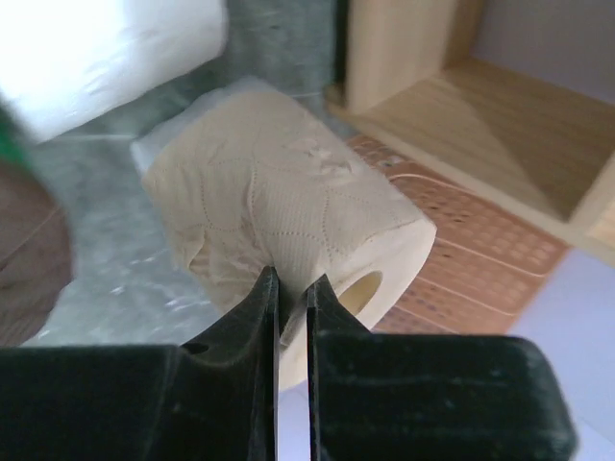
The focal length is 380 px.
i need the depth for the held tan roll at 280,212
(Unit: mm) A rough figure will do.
133 millimeters
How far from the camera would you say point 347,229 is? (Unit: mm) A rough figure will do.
131 millimeters
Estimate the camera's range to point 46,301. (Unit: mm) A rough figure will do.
178 millimeters
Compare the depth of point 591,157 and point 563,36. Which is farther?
Point 563,36
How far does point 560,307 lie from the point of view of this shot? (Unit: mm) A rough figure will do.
523 millimeters
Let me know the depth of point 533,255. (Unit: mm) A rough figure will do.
493 millimeters
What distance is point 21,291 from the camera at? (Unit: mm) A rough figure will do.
163 millimeters
